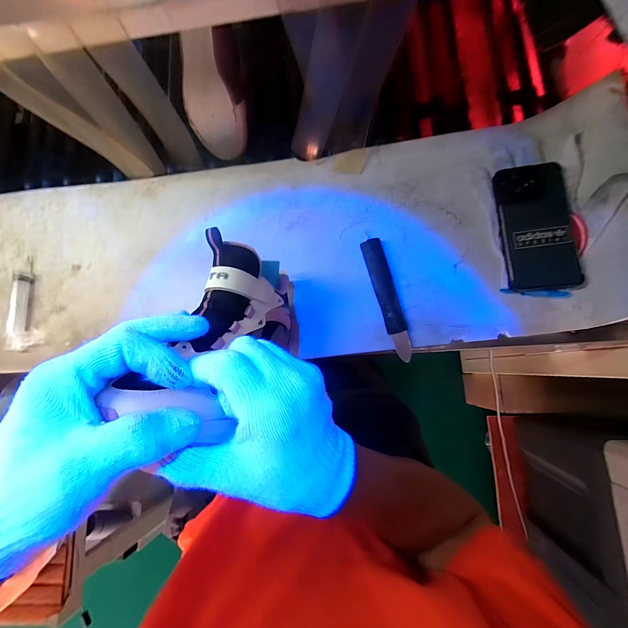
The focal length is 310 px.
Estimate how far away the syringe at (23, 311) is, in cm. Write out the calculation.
Edges: (18, 272), (24, 350)
Actual span across the view: about 11.8 cm
Span in pixels = sqrt((24 - 18)^2 + (350 - 272)^2) = 78 px
Distance = focal length * actual span / span in pixels = 310 * 11.8 / 78 = 46.9 cm
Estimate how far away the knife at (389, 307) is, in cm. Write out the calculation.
Edges: (369, 238), (408, 362)
Actual span across the view: about 17.4 cm
Span in pixels = sqrt((408 - 369)^2 + (362 - 238)^2) = 130 px
Distance = focal length * actual span / span in pixels = 310 * 17.4 / 130 = 41.5 cm
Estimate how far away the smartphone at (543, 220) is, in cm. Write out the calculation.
Edges: (527, 165), (548, 292)
Actual span across the view: about 16.4 cm
Span in pixels = sqrt((548 - 527)^2 + (292 - 165)^2) = 129 px
Distance = focal length * actual span / span in pixels = 310 * 16.4 / 129 = 39.4 cm
